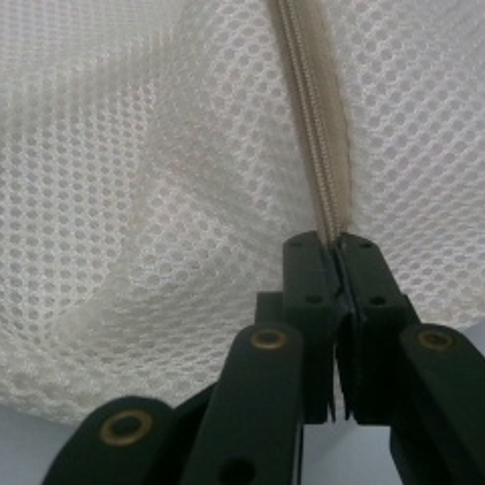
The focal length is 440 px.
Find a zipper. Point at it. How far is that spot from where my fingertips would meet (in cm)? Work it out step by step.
Where the fingertips would meet: pixel (322, 271), depth ≈ 11.4 cm
Zipper: pixel (312, 112), depth ≈ 11.2 cm
Ahead = object depth − fingertip depth = 11.2 − 11.4 = -0.2 cm
Right of the fingertips ≈ -0.3 cm
Down from the fingertips ≈ -4.1 cm
Total distance = √(ahead² + right² + down²) = √((-0.2)² + (-0.3)² + (-4.1)²) = 4.1 cm
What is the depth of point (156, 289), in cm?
11.2
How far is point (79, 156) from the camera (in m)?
0.148
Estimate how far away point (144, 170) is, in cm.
13.9
